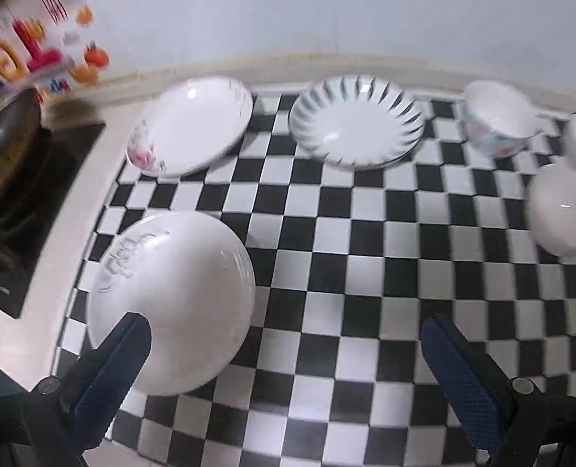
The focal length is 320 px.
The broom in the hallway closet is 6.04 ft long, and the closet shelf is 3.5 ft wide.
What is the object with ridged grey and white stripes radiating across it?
It is a striped plate or shallow dish.

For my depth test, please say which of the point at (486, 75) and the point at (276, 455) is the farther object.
The point at (486, 75)

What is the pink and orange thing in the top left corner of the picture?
It looks like a bunch of flowers.

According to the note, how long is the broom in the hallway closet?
6.04 ft

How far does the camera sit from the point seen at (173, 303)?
33.9 centimetres

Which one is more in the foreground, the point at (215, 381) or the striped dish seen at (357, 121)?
The point at (215, 381)

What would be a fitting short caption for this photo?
Dishes on a checkered tabletop

